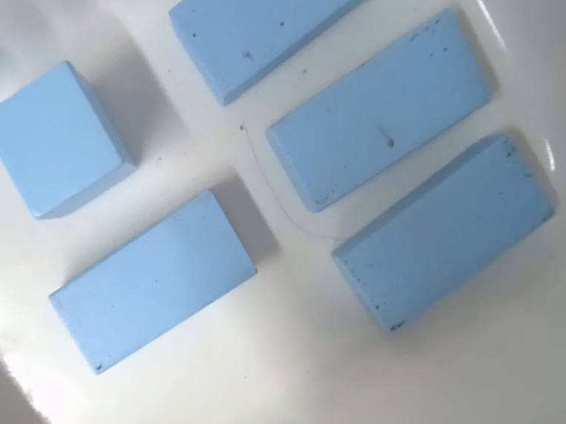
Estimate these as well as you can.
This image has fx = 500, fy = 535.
* **measured distance the spot at pixel (503, 45) to the spot at pixel (84, 410) (inches):** 7.0
* **distance camera to the spot at pixel (252, 198) (inches):** 6.6
* **the spot at pixel (189, 2) distance from lens (inches):** 5.9
